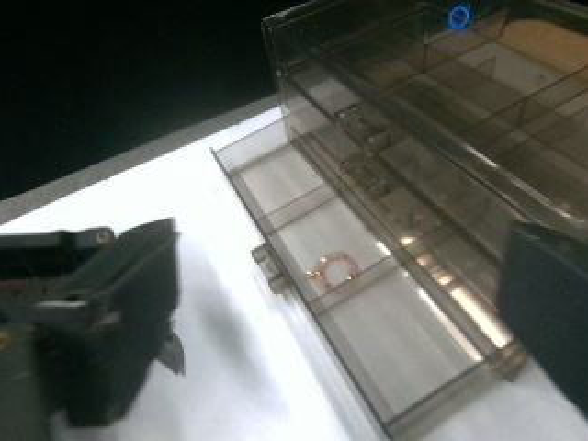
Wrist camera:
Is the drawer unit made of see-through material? Yes, the drawer unit is see-through.
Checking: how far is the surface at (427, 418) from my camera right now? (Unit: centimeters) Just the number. 19.0
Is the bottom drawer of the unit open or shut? The bottom drawer is open.
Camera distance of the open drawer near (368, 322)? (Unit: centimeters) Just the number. 22.4
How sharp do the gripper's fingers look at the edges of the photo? The gripper's fingers look blurry and out of focus.
